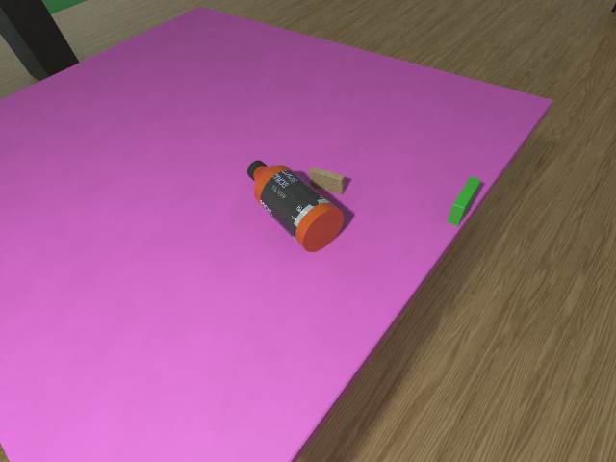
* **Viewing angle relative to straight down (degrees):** 39
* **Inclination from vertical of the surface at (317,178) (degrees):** 1
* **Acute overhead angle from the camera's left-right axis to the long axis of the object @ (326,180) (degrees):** 28
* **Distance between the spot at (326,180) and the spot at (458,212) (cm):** 18
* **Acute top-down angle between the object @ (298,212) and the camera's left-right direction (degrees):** 52
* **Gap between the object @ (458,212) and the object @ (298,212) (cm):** 14
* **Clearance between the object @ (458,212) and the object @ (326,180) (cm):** 15
